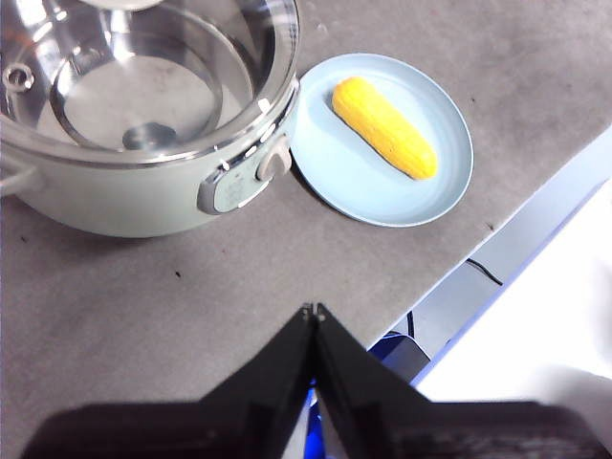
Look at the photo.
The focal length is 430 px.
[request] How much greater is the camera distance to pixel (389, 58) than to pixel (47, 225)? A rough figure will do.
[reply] 12cm
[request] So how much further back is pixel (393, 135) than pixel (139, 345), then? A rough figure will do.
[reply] 9cm
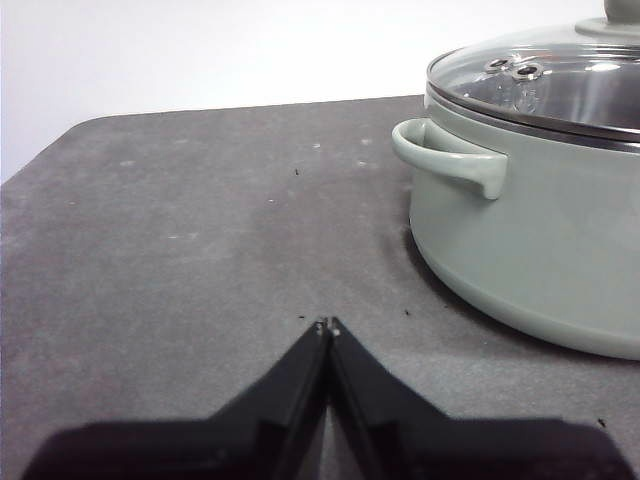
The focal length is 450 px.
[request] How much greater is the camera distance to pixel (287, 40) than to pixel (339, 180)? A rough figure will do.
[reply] 21cm
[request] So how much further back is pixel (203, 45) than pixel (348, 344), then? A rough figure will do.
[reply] 58cm
